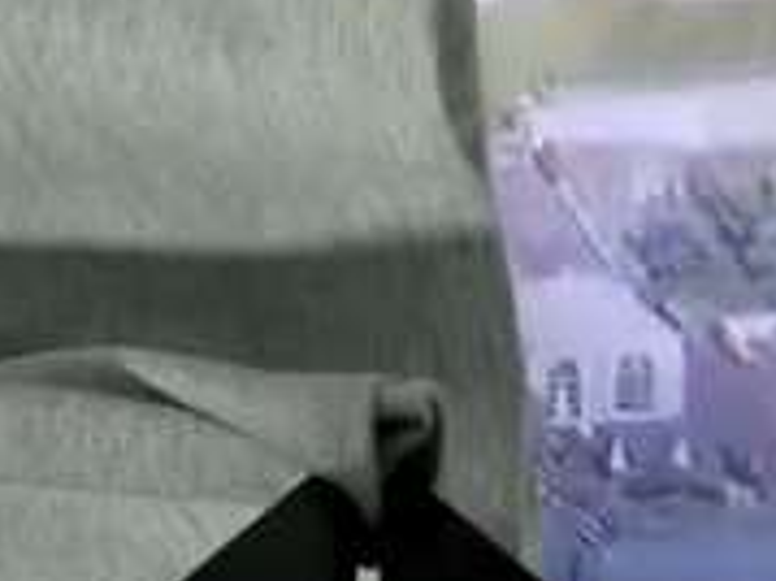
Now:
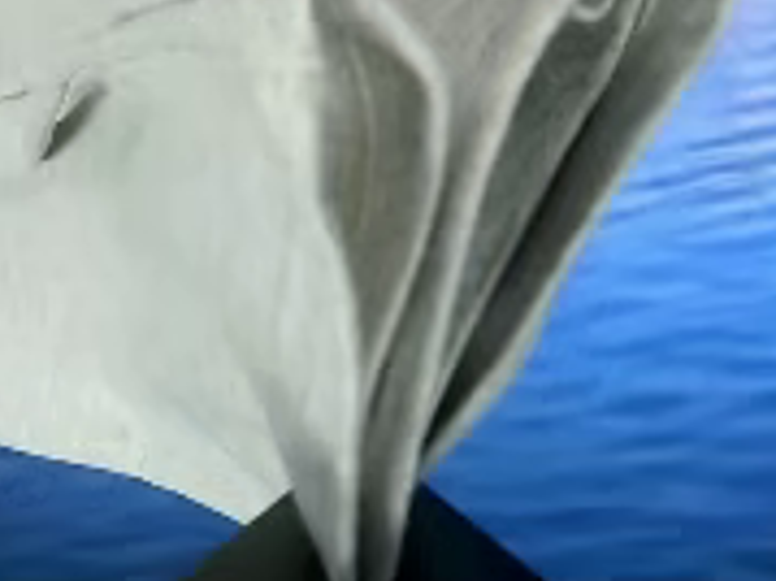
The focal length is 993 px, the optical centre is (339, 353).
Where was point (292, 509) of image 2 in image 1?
on the gripper
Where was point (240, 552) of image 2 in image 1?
on the gripper
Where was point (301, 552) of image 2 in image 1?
on the gripper
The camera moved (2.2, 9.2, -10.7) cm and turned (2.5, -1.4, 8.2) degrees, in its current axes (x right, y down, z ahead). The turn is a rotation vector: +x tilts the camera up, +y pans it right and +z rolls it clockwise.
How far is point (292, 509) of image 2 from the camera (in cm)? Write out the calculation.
Same point in image 1: it moves with the camera, so can't triangulate
Estimated depth ≈ 13.9 cm
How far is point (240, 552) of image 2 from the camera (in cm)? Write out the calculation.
Same point in image 1: it moves with the camera, so can't triangulate
Estimated depth ≈ 12.3 cm
